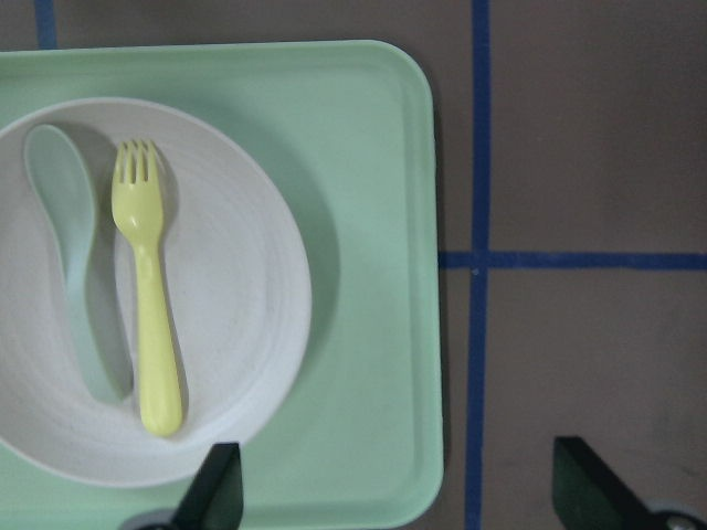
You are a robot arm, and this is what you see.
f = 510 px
From where this photo was taken, how far away is pixel [105, 271]? Answer in mm. Roughly is fine. Just the number.
Answer:
281
If I'm looking through this camera, how far away is pixel [381, 420]? Answer in mm. Roughly is fine. Just the number.
Answer:
292
Pixel [369, 381] is how far from pixel [105, 271]? Answer in mm. Roughly is fine. Just the number.
Answer:
158
What depth would a depth sensor at the camera report for pixel [505, 288]? Answer in mm. Roughly is fine. Just the number.
Answer:
289
Say the depth of pixel [568, 29]. Answer in mm. Roughly is fine. Just the number.
Answer:
277
depth of pixel [338, 434]
Answer in mm. Roughly is fine. Just the number.
Answer:
293
